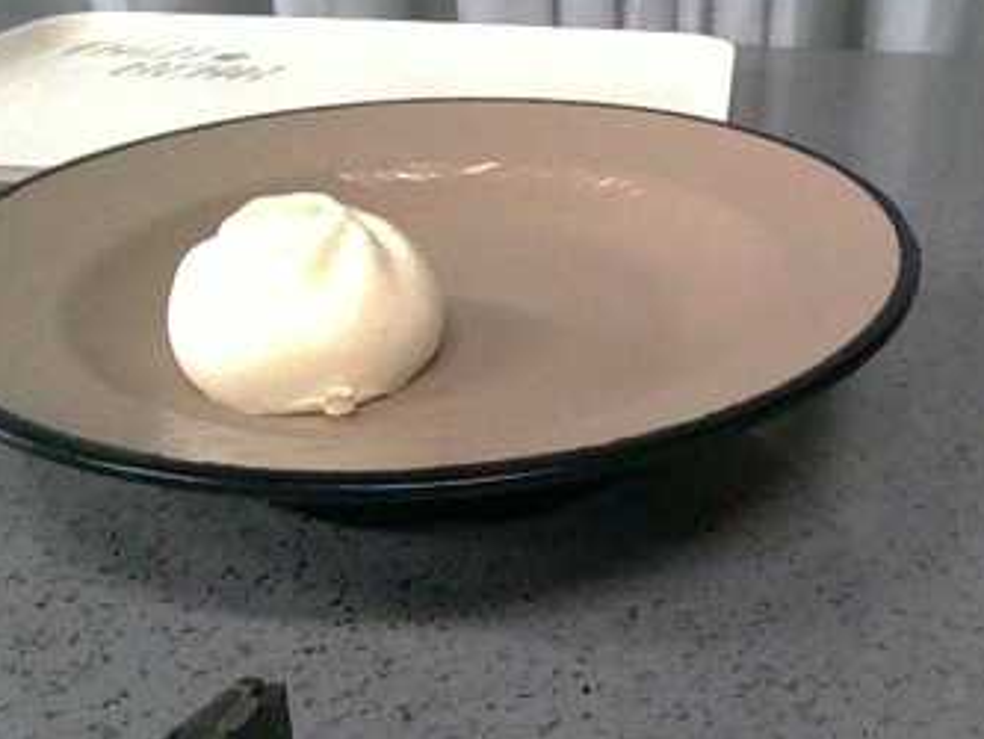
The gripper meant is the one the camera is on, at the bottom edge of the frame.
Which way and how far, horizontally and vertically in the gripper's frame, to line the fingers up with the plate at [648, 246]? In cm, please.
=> Shift 0.9 cm to the left and 4.2 cm down.
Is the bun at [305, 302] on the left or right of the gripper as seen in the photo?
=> left
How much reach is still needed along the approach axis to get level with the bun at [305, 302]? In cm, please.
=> Looks like 13.9 cm.
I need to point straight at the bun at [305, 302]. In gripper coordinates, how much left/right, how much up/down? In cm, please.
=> Aligning the claw with the bun at [305, 302] in gripper coordinates takes 7.6 cm to the left and 2.1 cm down.
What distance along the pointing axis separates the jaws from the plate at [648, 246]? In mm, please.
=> 227 mm more.
